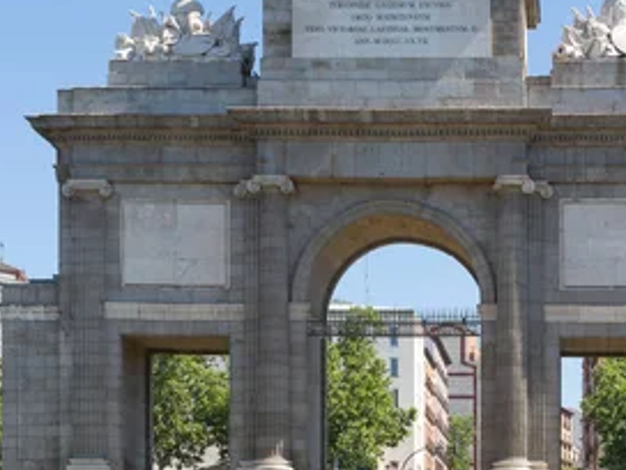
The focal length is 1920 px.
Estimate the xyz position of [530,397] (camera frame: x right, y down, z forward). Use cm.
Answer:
(649, 485, 5712)

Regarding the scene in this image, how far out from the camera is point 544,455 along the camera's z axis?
56.9m

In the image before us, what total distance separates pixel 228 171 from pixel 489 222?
8.12m

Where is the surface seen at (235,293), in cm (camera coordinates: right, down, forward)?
(-234, 178, 5854)

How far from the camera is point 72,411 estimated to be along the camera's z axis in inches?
2309

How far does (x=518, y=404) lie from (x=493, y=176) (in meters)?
6.79

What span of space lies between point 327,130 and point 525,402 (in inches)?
394

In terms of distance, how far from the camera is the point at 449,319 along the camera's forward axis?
5900 centimetres

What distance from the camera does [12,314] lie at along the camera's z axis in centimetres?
5966

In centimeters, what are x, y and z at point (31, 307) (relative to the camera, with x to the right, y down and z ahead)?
(-867, 223, 5966)

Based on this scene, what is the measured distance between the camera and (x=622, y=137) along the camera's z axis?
188 feet

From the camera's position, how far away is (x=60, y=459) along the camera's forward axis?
58767mm

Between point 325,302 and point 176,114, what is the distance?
7864mm

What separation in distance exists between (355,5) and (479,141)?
565cm

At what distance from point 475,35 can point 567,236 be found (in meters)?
6.66

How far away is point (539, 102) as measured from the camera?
57678mm

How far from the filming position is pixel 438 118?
56.7m

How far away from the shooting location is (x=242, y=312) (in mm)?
58286
